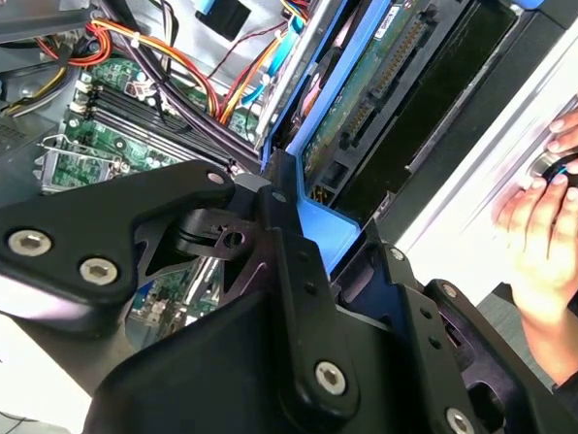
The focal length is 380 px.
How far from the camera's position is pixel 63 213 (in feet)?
0.24

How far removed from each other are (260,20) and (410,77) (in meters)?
0.24

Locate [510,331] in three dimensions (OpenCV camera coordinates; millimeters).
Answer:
(990, 511, 1706)

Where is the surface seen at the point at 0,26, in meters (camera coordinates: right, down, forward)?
(-0.154, -0.102, 0.202)

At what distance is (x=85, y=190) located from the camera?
81mm

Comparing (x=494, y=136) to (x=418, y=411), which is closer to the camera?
(x=418, y=411)

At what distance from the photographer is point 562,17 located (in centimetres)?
17.3

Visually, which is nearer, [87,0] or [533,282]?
[87,0]

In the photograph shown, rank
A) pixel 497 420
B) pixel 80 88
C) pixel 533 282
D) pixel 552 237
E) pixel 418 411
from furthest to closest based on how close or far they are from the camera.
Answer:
1. pixel 533 282
2. pixel 552 237
3. pixel 80 88
4. pixel 497 420
5. pixel 418 411

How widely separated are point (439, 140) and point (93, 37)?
27.6 cm

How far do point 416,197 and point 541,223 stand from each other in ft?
0.78

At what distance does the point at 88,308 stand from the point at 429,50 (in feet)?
0.39

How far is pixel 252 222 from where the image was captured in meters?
0.11

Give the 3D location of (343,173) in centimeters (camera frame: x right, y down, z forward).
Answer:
(2.0, -1.6, 13.8)

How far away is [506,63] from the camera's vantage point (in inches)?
7.19

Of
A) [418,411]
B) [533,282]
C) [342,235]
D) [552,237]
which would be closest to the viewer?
[418,411]

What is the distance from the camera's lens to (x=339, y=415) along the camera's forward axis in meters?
0.06

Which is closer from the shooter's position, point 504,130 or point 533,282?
point 504,130

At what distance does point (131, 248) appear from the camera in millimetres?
73

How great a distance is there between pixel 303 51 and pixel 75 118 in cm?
25.0

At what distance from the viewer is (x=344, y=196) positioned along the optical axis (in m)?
0.14

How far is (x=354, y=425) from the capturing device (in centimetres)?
6.6

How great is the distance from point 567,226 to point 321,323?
39.3 centimetres
